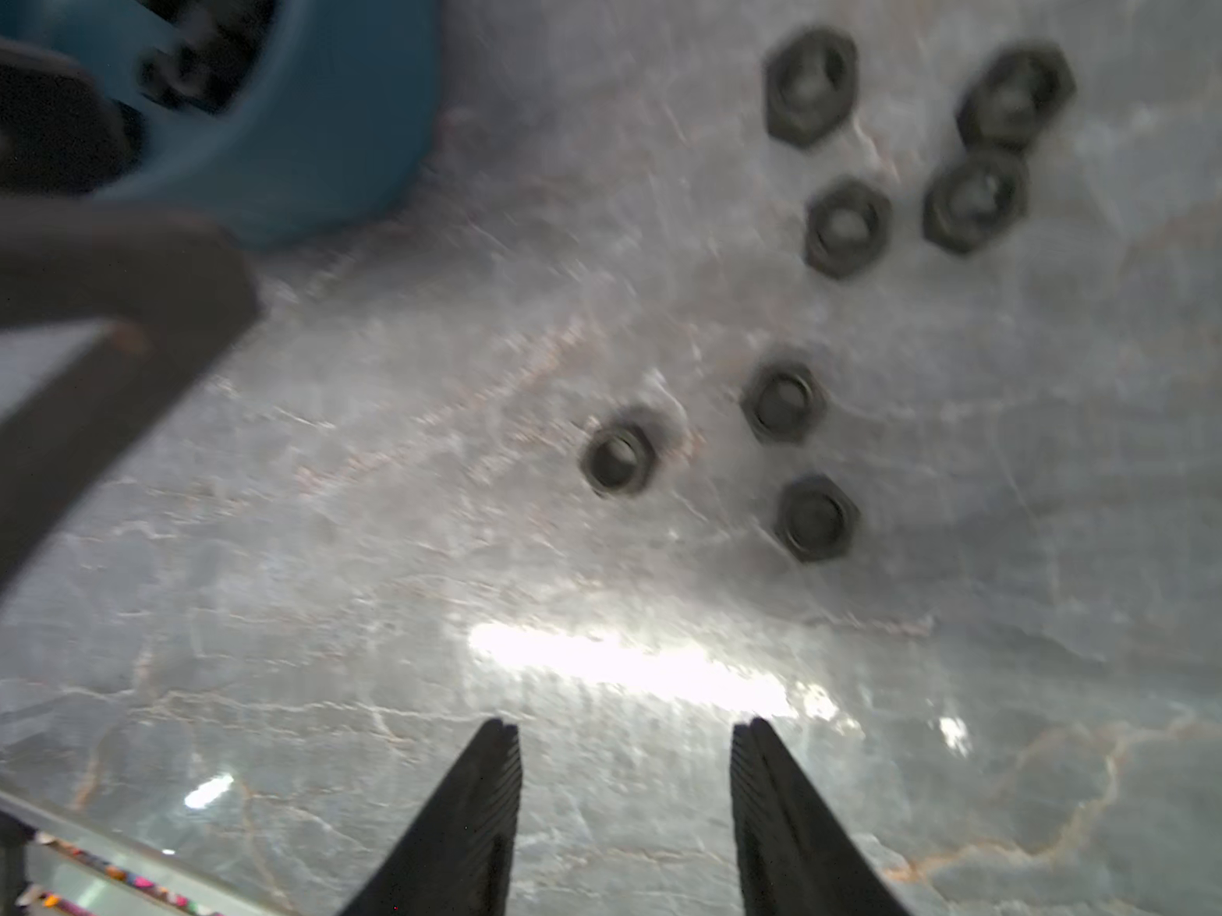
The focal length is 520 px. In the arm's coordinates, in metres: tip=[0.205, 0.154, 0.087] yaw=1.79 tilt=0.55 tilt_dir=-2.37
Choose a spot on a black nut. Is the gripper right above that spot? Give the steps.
Black nut: pixel (811, 66)
Going straight down, the gripper lands at: (690, 630)
Gap right in the image ≈ 0.034 m
Gap up in the image ≈ 0.151 m
Image right, in the arm's axes = (cos(yaw), sin(yaw)) = (cos(1.79), sin(1.79)) = (-0.217, 0.976)
Image up, in the arm's axes = (-sin(yaw), cos(yaw)) = (-0.976, -0.217)
Move = gap right × image right + gap up × image up = 0.034 × (-0.217, 0.976) + 0.151 × (-0.976, -0.217) = (-0.155, 0.000) m
Goal = tip + move = (0.205, 0.154) + (-0.155, 0.000) = (0.050, 0.154) m
Length of the move = √((-0.155)² + 0.000²) = 0.155 m
Lined up (within 0.02 m)? 0.155 ≥ 0.02, so no
